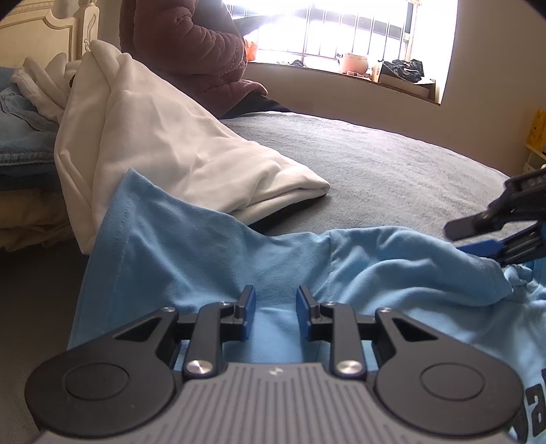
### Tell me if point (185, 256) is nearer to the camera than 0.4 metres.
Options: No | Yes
Yes

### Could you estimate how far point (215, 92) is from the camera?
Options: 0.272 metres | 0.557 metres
0.557 metres

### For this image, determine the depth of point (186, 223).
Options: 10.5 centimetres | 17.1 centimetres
17.1 centimetres

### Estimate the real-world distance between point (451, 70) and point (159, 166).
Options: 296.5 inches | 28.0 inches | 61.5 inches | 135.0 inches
61.5 inches

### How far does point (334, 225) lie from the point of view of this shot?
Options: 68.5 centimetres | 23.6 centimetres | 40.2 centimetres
23.6 centimetres

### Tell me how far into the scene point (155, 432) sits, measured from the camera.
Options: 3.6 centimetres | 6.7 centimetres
3.6 centimetres

